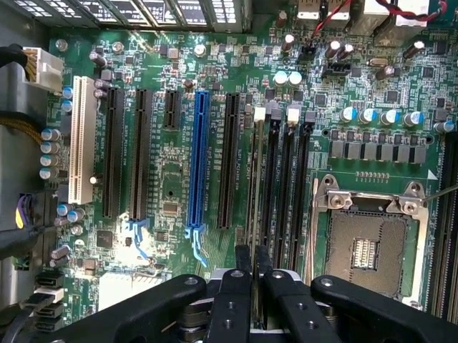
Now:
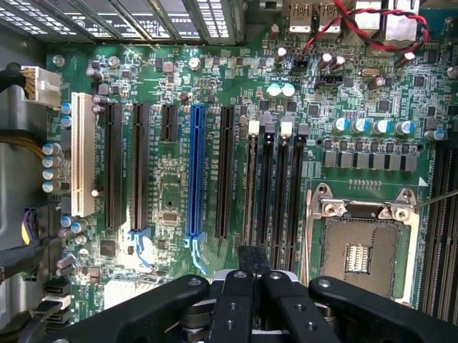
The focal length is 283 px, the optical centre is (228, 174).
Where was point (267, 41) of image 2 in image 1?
[274, 29]
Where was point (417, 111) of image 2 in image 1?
[426, 102]
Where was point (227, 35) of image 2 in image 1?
[234, 20]
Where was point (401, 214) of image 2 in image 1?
[409, 208]
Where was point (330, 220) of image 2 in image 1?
[337, 213]
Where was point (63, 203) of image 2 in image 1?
[60, 191]
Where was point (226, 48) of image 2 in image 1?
[232, 36]
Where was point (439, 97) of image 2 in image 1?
[448, 89]
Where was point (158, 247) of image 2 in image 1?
[157, 239]
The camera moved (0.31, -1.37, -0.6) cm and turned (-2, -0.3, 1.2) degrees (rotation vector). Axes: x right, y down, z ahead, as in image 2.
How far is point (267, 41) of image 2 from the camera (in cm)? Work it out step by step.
In image 1: (274, 29)
Lens distortion: small
Corrected for the turn = (274, 29) rotated by (2, 0.3, -1.2) degrees = (273, 15)
Parallax in y = 15 - 41 = -26 px
Pixels from centre = 15 - 174 = -159 px
Depth = (focal length * move down - pixels from centre * move ahead) / parallax = (283 * (-1.37) - (-159) * (-0.6)) / (-26) = (-387.71 - 95.4) / (-26) = -483.11 / (-26) = 18.6 cm
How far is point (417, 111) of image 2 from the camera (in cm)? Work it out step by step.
In image 1: (426, 102)
Lens distortion: small
Corrected for the turn = (426, 102) rotated by (2, 0.3, -1.2) degrees = (429, 87)
Parallax in y = 87 - 111 = -24 px
Pixels from centre = 87 - 174 = -87 px
Depth = (focal length * move down - pixels from centre * move ahead) / parallax = (283 * (-1.37) - (-87) * (-0.6)) / (-24) = (-387.71 - 52.2) / (-24) = -439.91 / (-24) = 18.3 cm
